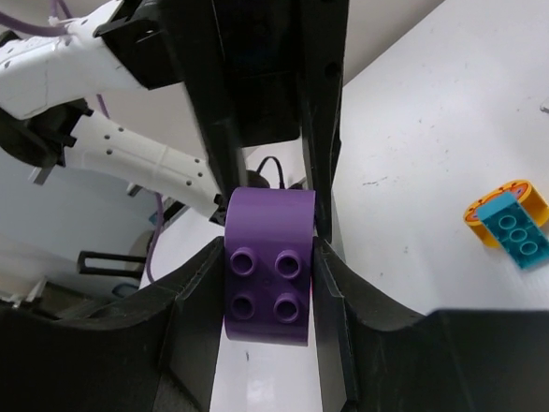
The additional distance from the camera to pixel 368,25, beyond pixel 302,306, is 504 millimeters.
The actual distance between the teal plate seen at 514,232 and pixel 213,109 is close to 274 millimeters.
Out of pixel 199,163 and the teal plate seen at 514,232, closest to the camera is the teal plate seen at 514,232.
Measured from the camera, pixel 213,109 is 169 millimeters away.
